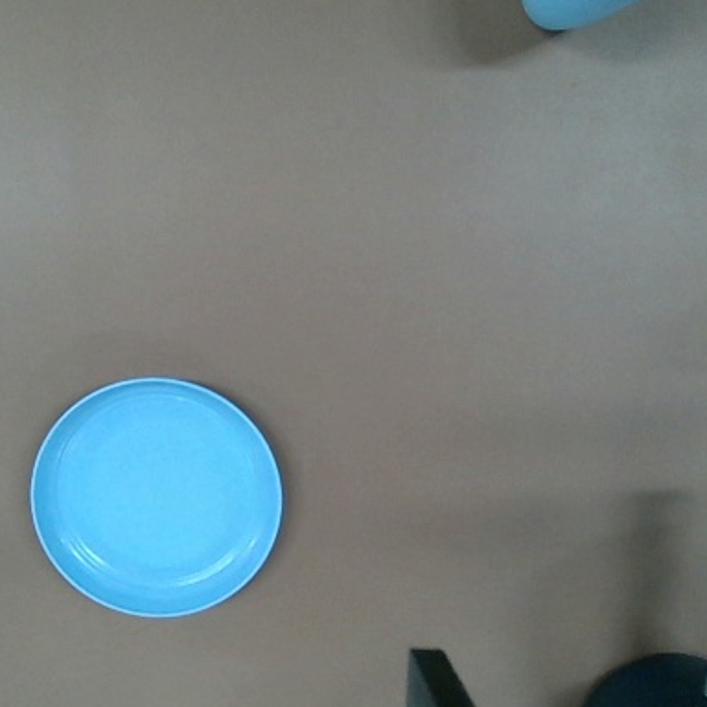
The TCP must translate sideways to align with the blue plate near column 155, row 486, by 0.063 m left.
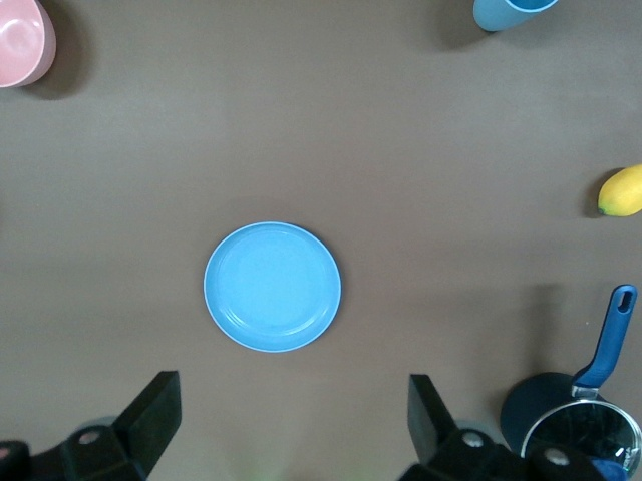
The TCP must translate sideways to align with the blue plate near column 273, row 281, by 0.060 m left.
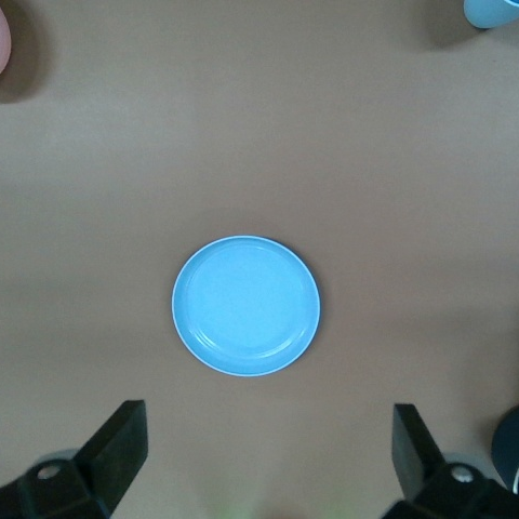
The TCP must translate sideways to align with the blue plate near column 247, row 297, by 0.059 m left.
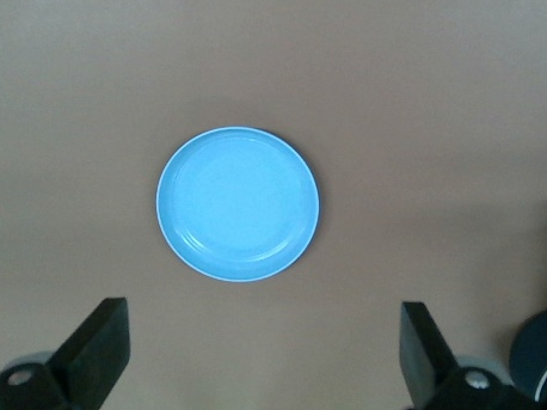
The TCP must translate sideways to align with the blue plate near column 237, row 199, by 0.063 m left.
